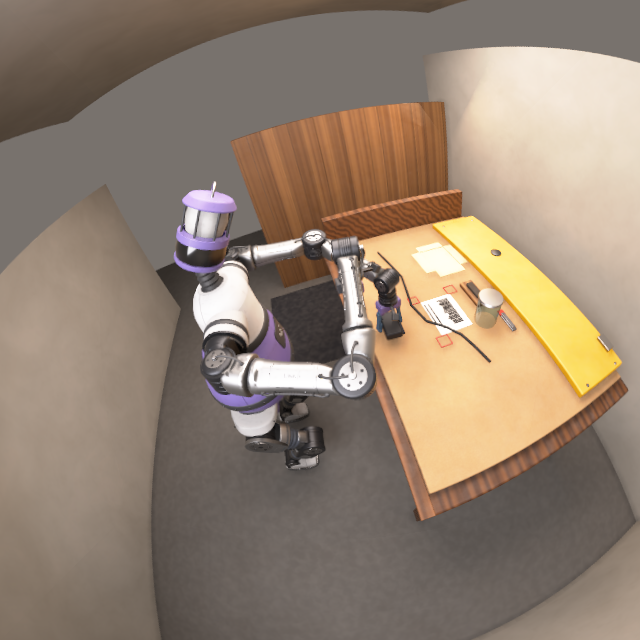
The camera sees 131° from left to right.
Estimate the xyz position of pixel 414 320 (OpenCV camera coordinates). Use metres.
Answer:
(0.389, 0.002, 1.110)

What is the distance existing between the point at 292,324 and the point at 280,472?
1.21m

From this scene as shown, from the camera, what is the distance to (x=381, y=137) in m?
1.85

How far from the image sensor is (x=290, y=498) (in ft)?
4.47

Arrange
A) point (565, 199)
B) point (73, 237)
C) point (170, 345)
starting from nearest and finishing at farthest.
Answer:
point (565, 199) < point (73, 237) < point (170, 345)

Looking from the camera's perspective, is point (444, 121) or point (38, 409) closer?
point (38, 409)

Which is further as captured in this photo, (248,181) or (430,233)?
(248,181)

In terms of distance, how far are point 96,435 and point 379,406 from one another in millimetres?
1784

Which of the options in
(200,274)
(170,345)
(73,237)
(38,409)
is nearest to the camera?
(200,274)

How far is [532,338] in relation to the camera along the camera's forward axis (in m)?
0.90

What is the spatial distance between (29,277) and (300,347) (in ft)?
6.39

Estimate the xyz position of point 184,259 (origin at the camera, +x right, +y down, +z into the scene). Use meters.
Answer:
(-0.350, -0.156, 0.655)

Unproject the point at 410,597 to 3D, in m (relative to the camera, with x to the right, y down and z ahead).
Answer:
(0.444, 1.360, 0.837)

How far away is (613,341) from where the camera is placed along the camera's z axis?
909 mm

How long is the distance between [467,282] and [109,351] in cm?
224.1

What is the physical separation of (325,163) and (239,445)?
213.4cm

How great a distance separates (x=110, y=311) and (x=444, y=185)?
3013mm

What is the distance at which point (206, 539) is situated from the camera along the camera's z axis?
1.22m

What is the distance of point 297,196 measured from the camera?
2098mm

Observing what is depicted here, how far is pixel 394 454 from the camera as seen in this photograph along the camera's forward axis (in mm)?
1425

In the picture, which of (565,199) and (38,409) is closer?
(38,409)

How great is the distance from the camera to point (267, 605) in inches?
35.83

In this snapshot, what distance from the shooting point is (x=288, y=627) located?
804 mm
